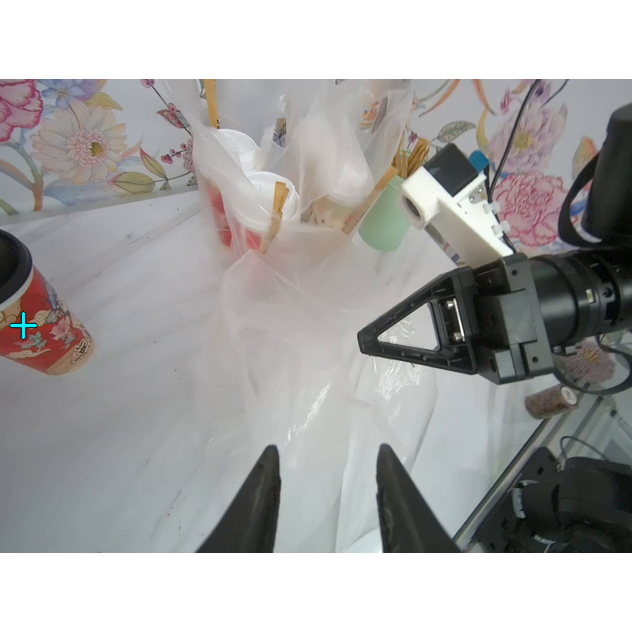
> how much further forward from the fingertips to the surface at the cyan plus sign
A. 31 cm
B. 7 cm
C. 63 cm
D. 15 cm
D. 15 cm
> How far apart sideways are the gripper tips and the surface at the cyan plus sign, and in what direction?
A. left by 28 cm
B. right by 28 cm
A. left by 28 cm
